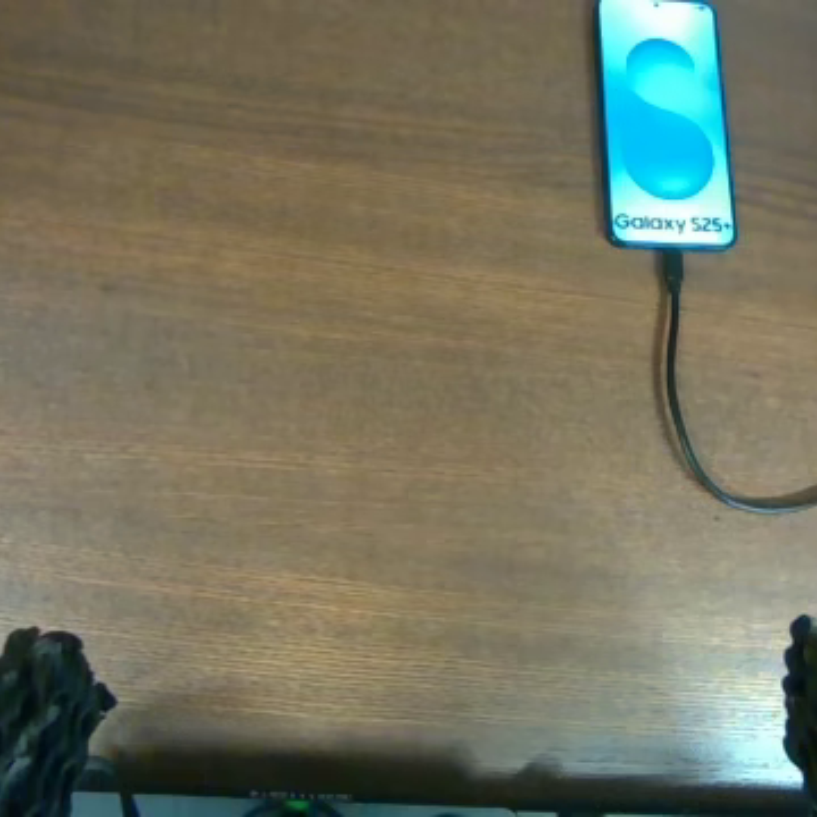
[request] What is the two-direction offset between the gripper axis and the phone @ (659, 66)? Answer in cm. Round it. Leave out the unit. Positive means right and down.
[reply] [13, -6]
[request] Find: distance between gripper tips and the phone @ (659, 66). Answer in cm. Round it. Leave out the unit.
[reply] 43
